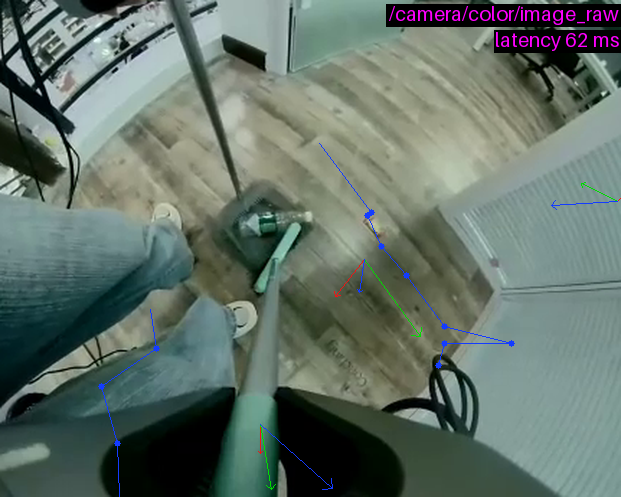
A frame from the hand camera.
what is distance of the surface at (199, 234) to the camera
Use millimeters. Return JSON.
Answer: {"value_mm": 728}
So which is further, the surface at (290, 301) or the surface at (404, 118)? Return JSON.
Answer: {"value": "surface at (404, 118)"}
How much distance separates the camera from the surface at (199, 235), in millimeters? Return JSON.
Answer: {"value_mm": 727}
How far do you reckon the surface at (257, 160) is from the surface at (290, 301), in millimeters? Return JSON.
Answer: {"value_mm": 558}
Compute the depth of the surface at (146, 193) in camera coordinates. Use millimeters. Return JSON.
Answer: {"value_mm": 723}
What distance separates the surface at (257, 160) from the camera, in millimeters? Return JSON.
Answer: {"value_mm": 830}
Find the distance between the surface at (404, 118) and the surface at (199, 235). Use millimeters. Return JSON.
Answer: {"value_mm": 1088}
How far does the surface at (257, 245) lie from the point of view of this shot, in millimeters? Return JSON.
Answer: {"value_mm": 757}
